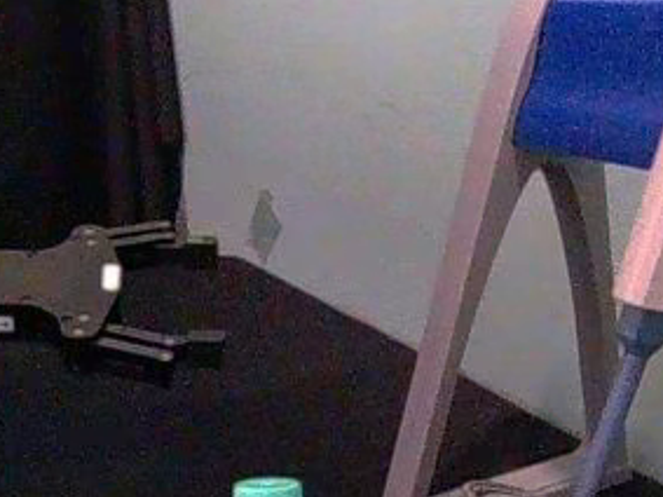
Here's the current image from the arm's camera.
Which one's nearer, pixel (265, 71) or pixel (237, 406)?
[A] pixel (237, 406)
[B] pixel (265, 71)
[A]

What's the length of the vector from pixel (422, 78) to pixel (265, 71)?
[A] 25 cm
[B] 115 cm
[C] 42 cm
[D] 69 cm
[A]

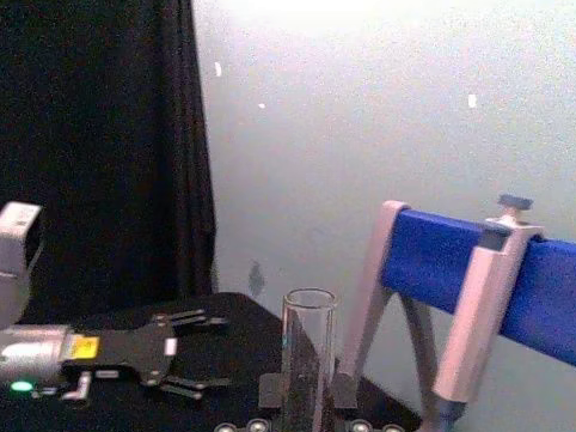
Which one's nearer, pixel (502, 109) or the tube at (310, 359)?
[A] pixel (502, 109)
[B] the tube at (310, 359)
[B]

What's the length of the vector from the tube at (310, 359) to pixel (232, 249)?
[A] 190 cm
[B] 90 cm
[B]

